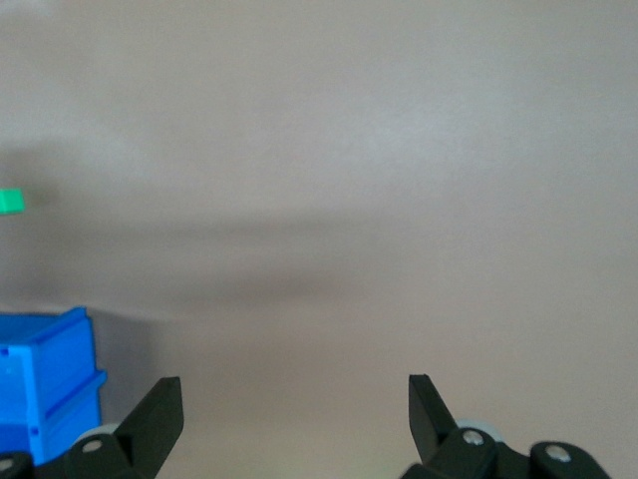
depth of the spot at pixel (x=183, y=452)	69.3 cm
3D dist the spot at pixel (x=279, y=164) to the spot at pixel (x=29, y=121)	40.6 cm
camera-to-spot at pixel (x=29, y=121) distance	60.6 cm
